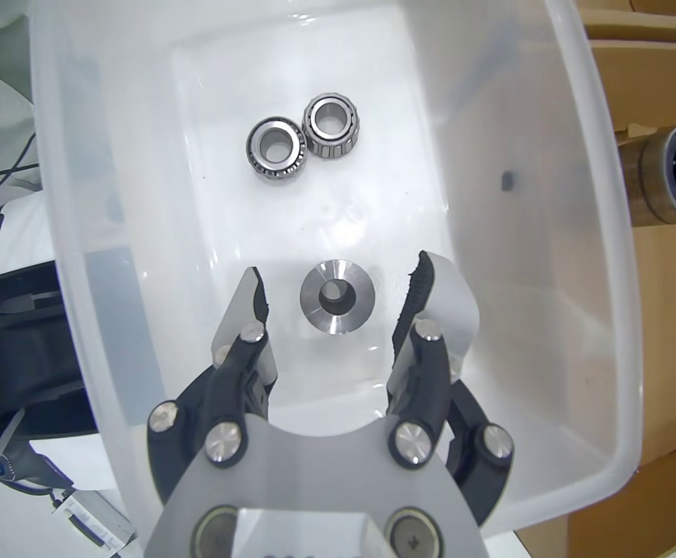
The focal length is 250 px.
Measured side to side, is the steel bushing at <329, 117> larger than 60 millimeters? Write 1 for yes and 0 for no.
0

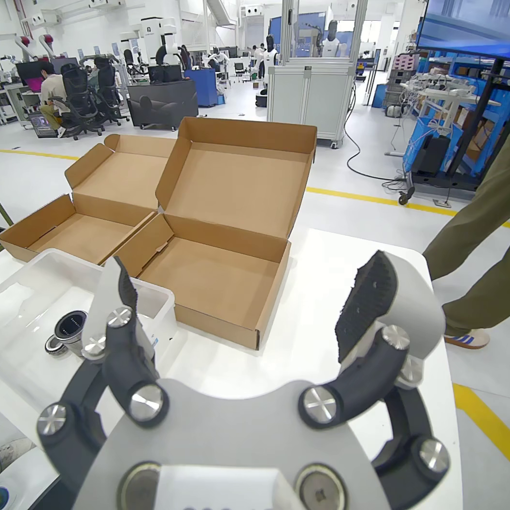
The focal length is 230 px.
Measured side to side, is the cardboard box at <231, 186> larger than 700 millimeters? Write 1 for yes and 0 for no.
0

